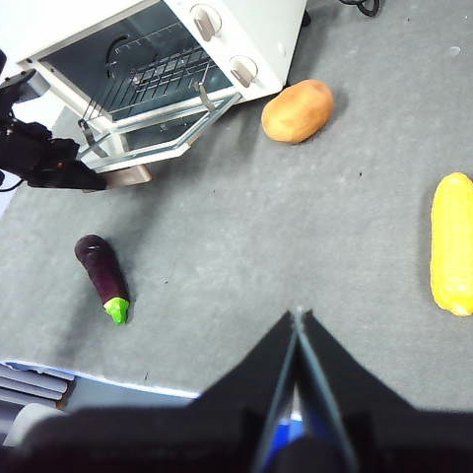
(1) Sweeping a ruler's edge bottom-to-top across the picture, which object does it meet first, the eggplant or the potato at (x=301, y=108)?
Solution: The eggplant.
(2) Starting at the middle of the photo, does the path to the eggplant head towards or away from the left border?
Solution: Towards.
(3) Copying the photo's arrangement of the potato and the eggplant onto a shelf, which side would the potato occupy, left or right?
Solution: Right.
